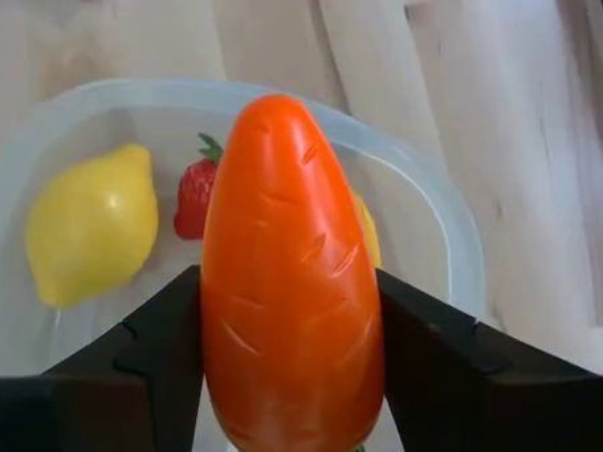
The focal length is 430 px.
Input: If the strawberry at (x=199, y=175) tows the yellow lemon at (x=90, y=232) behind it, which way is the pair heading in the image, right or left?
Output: right
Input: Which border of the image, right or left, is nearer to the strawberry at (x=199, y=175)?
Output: left
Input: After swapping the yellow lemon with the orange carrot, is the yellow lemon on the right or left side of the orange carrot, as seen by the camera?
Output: right
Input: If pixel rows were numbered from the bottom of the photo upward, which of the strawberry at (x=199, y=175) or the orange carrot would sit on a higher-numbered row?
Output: the strawberry
